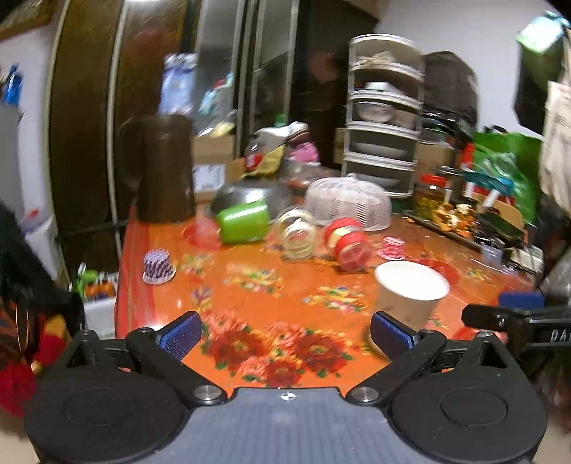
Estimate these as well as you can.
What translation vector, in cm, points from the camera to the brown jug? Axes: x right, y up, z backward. (-28.8, 23.8, -50.8)
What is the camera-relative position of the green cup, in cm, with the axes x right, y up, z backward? (-7.5, 5.2, -46.5)
